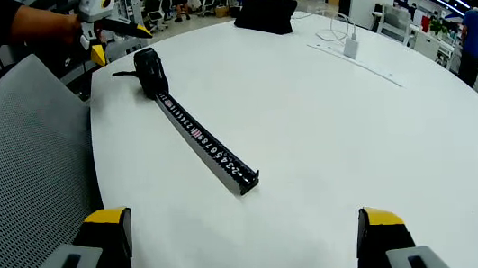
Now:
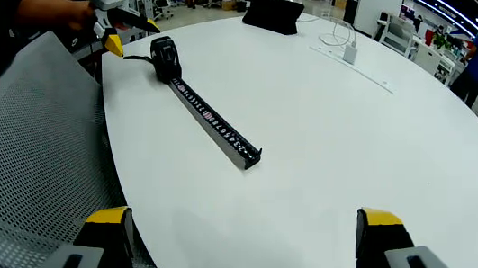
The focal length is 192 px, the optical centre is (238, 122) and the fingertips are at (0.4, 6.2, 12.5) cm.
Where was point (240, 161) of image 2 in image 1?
[235, 186]
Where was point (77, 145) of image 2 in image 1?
[65, 170]
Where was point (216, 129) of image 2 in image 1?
[206, 148]
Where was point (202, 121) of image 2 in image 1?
[190, 141]
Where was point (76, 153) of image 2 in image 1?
[63, 178]
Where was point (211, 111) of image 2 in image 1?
[199, 127]
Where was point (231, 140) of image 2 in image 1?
[223, 161]
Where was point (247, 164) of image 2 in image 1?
[242, 189]
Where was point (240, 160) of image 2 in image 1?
[235, 185]
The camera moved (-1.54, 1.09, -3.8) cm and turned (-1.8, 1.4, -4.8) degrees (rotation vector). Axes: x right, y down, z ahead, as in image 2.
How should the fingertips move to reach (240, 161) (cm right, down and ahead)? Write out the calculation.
Match in image 1: (235, 186)
Lens distortion: small
Corrected for the turn = (235, 186) rotated by (1.8, -1.4, 4.8) degrees = (225, 179)
Parallax in y = 179 − 161 = 18 px
Pixels from centre = 179 − 122 = 57 px
Depth = (focal length × move down − pixels from centre × move ahead) ÷ parallax = (192 × 1.09 − 57 × (-3.8)) ÷ 18 = (209.28 − (-216.6)) ÷ 18 = 425.88 ÷ 18 = 23.7 cm
Right of the camera = (x − centre x) × depth ÷ focal length = (240 − 238) × 23.7 ÷ 192 = 0.2 cm
Down from the camera = (y − centre y) × depth ÷ focal length = (161 − 122) × 23.7 ÷ 192 = 4.8 cm
Offset = (right, down, depth) − fingertips = (0.2, 4.8, 23.7) − (0.4, 6.2, 12.5) = (-0.2, -1.4, 11.2) cm
Would the fingertips close on that exact spot? no
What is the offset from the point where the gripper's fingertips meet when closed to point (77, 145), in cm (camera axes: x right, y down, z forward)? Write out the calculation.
Match in image 1: (65, 170)
Lens distortion: too large to triangulate
Estimated depth ≈ 20.3 cm
Right of the camera ≈ -23.4 cm
Down from the camera ≈ 3.4 cm
Offset = (right, down, depth) − fingertips = (-23.4, 3.4, 20.3) − (0.4, 6.2, 12.5) = (-23.8, -2.8, 7.8) cm
Would the fingertips close on that exact spot? no
